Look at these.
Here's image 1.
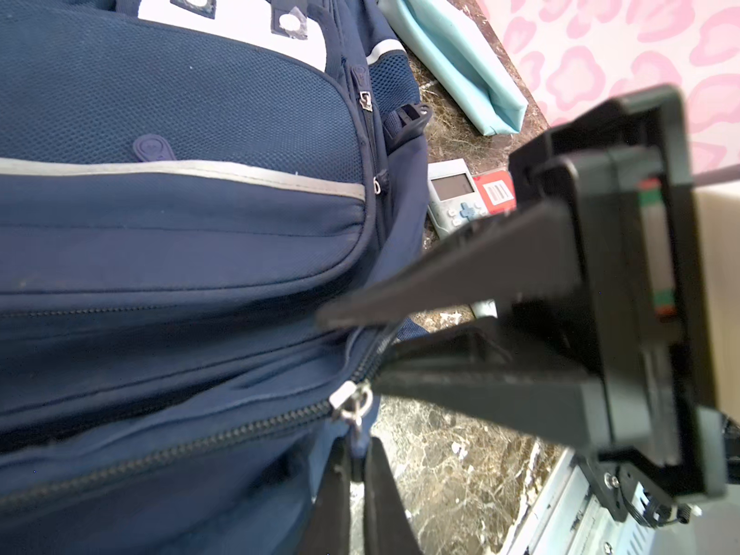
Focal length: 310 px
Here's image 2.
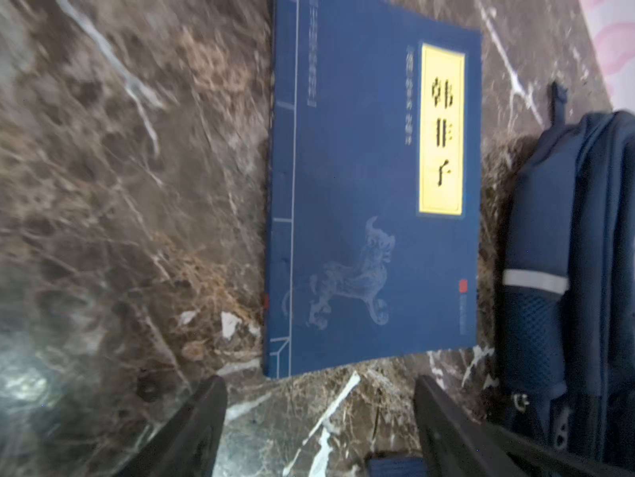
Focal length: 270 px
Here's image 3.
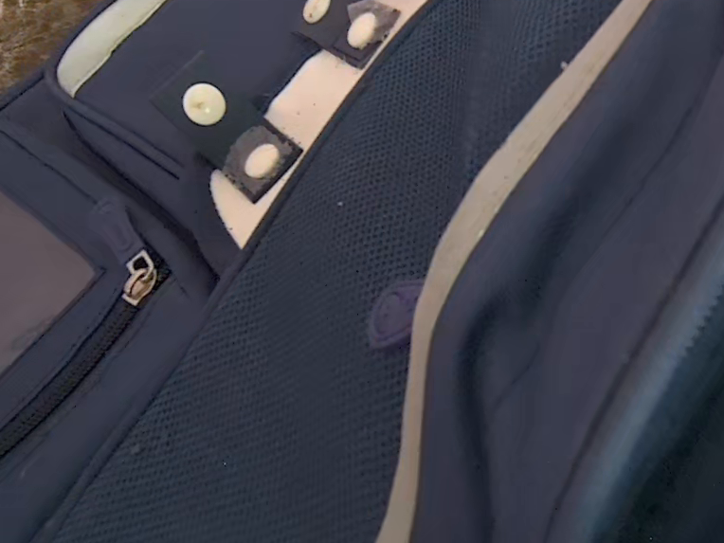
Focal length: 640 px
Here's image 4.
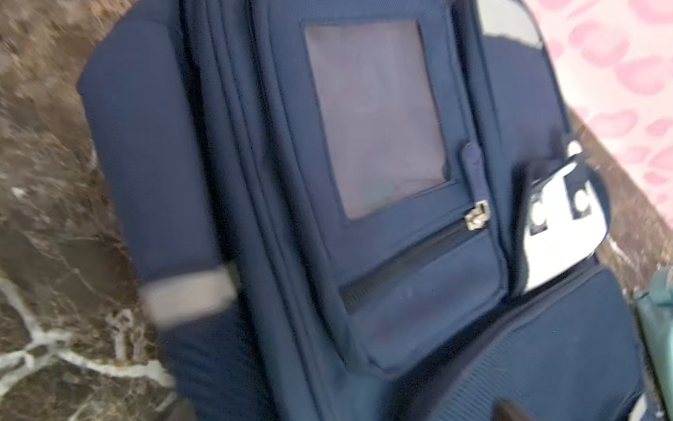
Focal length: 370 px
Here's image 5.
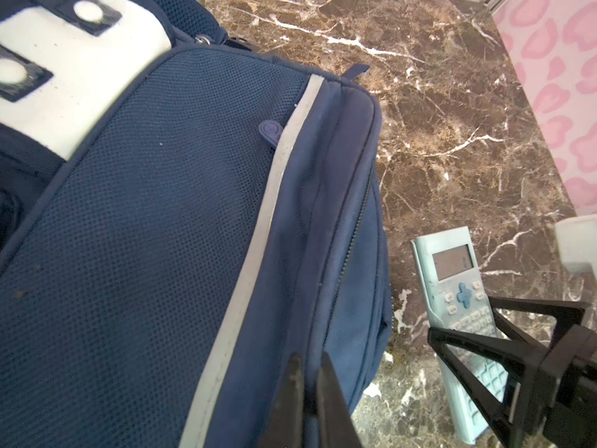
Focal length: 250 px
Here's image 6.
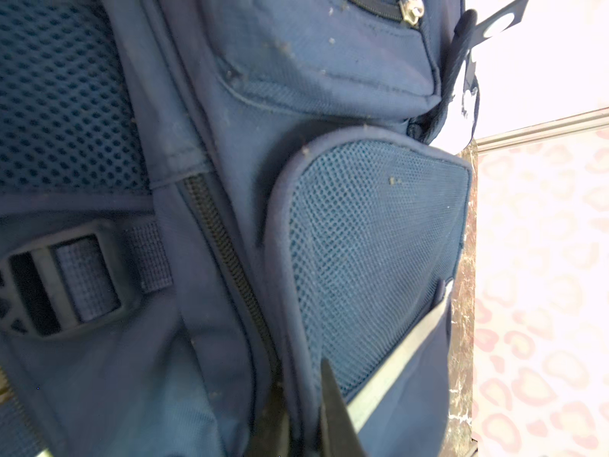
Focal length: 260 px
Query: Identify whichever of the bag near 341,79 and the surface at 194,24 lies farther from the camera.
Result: the bag near 341,79
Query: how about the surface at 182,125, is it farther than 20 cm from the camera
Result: no
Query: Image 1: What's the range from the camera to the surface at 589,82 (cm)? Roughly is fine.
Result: 55 cm
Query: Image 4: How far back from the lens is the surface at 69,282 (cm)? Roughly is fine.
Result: 16 cm
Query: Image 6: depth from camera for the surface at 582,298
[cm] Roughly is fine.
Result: 57 cm
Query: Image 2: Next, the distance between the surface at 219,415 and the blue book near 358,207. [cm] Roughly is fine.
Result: 10 cm
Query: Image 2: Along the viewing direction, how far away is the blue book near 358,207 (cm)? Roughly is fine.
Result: 14 cm
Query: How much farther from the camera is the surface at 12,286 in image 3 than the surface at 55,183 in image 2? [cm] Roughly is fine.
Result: 18 cm
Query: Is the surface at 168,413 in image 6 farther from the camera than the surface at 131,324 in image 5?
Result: no
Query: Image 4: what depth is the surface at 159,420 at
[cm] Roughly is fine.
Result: 8 cm
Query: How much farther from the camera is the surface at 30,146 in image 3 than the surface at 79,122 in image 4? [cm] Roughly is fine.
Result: 11 cm
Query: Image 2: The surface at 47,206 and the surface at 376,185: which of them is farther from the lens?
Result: the surface at 376,185
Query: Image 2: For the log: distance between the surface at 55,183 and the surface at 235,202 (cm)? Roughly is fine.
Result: 6 cm
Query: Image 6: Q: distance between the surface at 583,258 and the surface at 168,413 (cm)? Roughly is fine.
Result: 84 cm
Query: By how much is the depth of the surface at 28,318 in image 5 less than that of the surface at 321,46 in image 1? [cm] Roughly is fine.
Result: 7 cm
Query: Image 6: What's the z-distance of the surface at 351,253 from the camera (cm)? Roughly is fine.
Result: 10 cm
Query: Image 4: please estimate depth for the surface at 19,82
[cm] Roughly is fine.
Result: 17 cm
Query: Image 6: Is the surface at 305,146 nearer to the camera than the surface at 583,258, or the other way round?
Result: the surface at 305,146
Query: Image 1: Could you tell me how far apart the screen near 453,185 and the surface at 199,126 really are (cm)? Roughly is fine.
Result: 26 cm
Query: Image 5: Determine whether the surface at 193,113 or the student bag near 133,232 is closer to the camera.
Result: the student bag near 133,232
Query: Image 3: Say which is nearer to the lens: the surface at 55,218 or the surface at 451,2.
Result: the surface at 451,2
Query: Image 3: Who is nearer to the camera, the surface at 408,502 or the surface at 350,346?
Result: the surface at 408,502
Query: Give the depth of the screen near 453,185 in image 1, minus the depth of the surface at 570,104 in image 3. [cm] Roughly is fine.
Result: 23 cm
